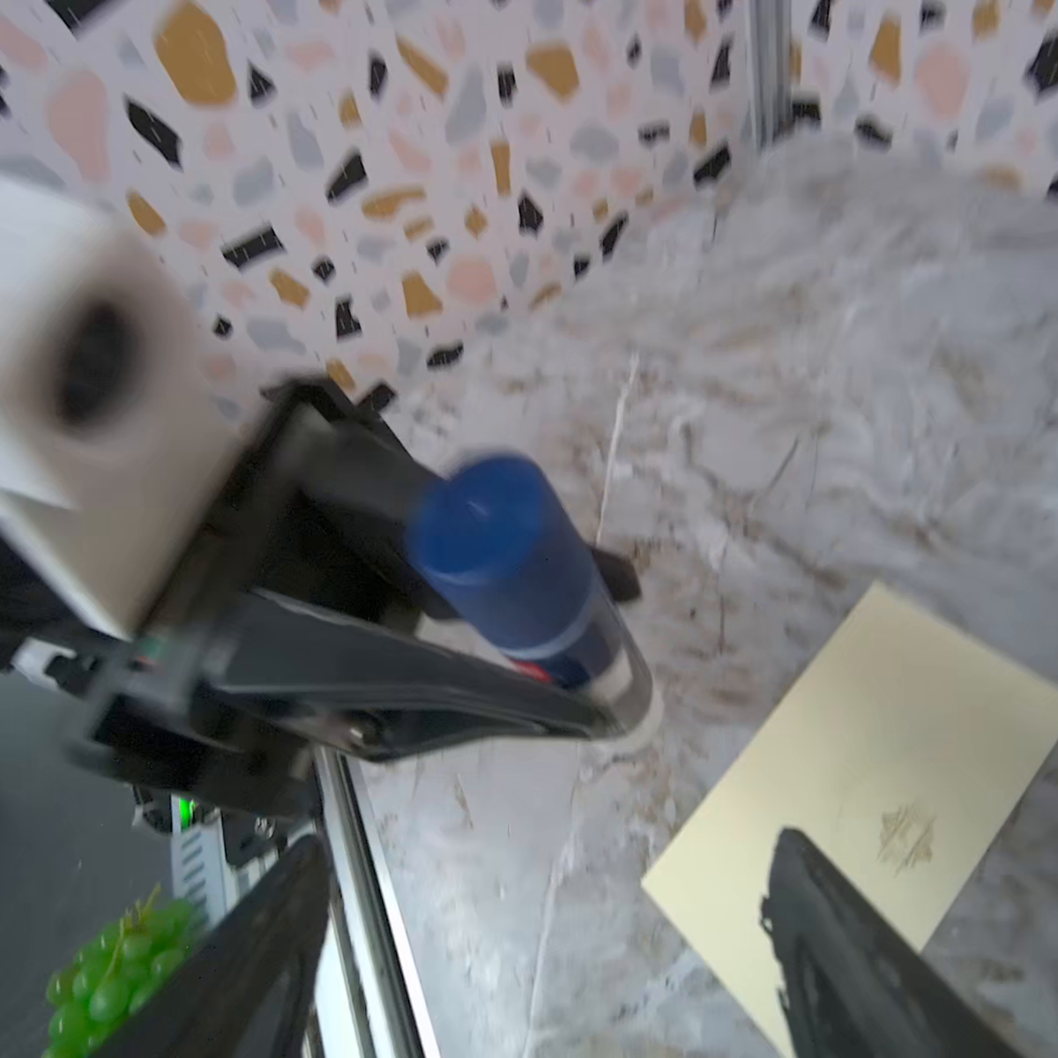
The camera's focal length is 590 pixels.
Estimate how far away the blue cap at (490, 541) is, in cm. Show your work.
Actual span ≈ 3.1 cm
Endpoints: (452, 476), (549, 641)
Span in the image = √((549 - 452)² + (641 - 476)²) = 191 px
Depth = focal length · actual span / span in the image = 590 · 3.1 / 191 = 9.6 cm
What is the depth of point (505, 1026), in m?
0.309
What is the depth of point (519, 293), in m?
0.718
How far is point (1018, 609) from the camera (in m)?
0.338
